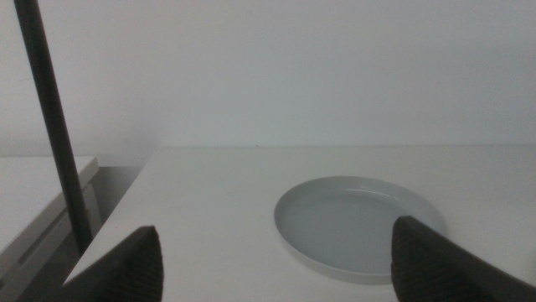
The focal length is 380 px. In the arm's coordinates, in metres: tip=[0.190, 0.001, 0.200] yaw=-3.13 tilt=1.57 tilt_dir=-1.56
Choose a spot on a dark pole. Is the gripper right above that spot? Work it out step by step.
Dark pole: at (51, 126)
Spot straight below the gripper: below the picture
Offset right in the picture ~ -0.227 m
Offset up in the picture ~ 0.275 m
Picture right, in the arm's axes = (cos(yaw), sin(yaw)) = (cos(-3.13), sin(-3.13)) = (-1.000, -0.012)
Picture up, in the arm's axes = (-sin(yaw), cos(yaw)) = (0.012, -1.000)
Move = offset right * picture right + offset up * picture up = -0.227 * (-1.000, -0.012) + 0.275 * (0.012, -1.000) = (0.230, -0.272) m
Target = tip + move = (0.190, 0.001) + (0.230, -0.272) = (0.420, -0.271) m
Length of the move = sqrt(0.230**2 + (-0.272)**2) = 0.356 m
Lined up (within 0.02 m)? 0.356 >= 0.02, so no
